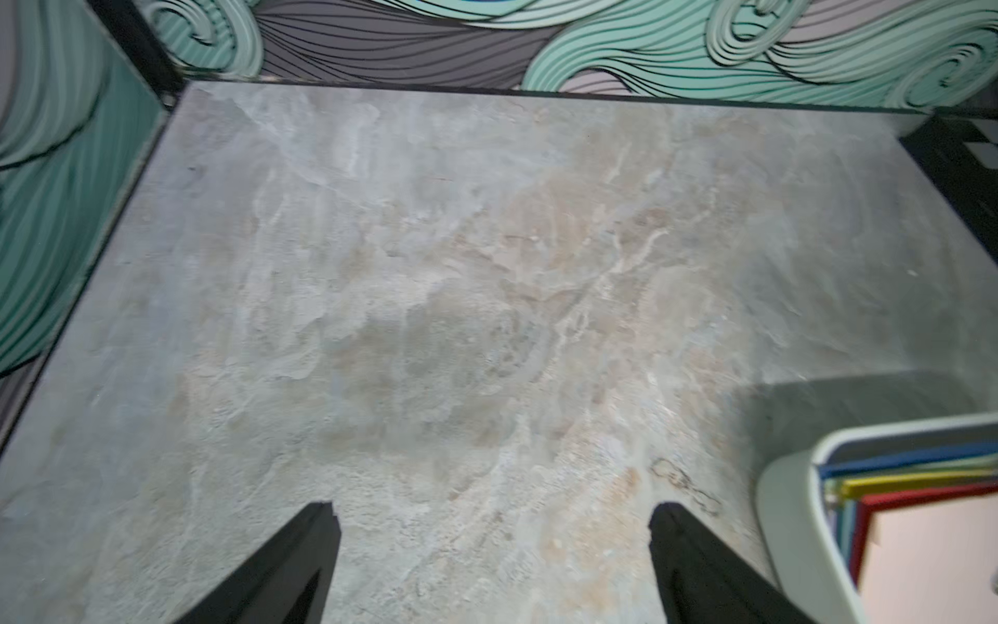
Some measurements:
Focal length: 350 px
fingertips—the box near x=794, y=518 distance (centimetres)? Leave out the unit. Answer: 24.3
